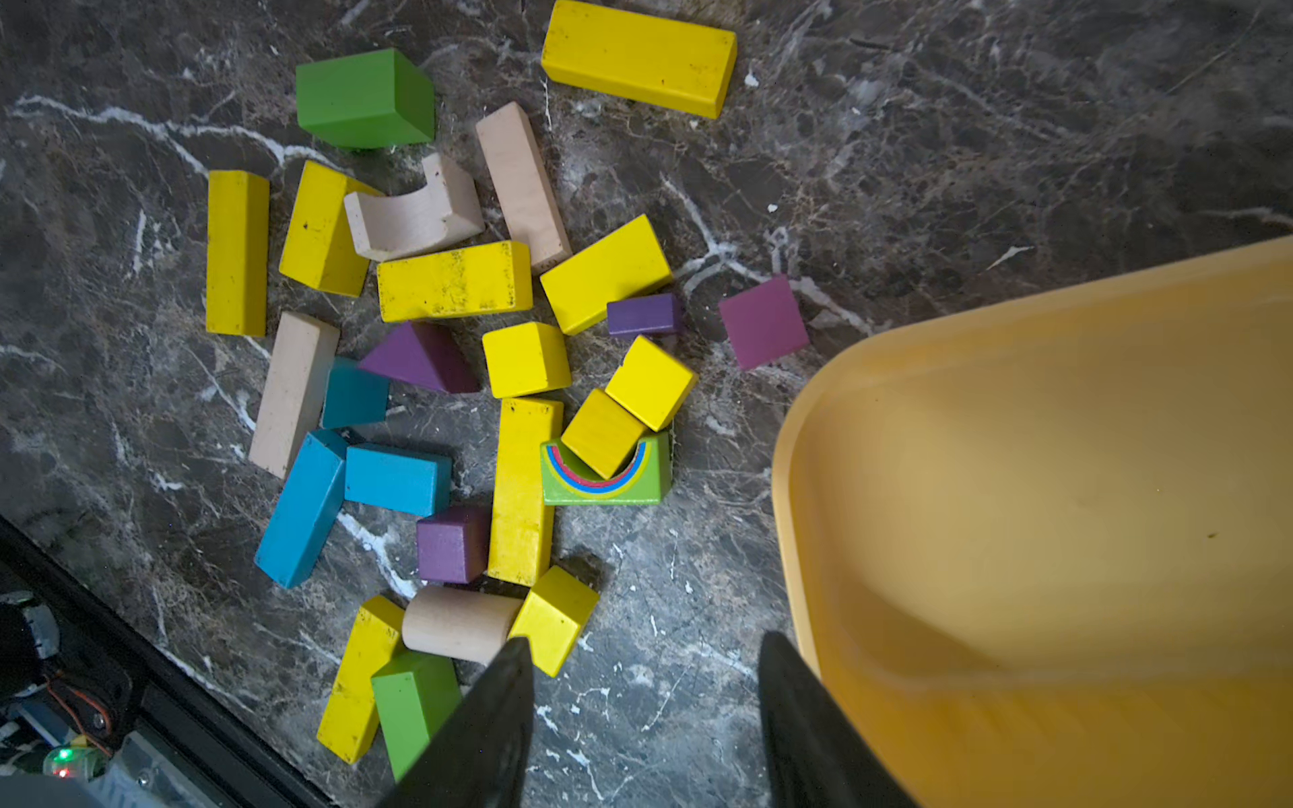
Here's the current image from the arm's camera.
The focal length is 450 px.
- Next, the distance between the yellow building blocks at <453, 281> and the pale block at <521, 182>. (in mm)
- around 57 millimeters
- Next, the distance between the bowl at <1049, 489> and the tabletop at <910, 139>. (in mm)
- around 153 millimeters
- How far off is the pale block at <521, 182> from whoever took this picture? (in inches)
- around 9.0 inches
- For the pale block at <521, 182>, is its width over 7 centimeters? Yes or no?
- no
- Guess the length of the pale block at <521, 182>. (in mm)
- around 78 millimeters
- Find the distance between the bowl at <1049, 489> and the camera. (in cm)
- around 19.1 centimeters
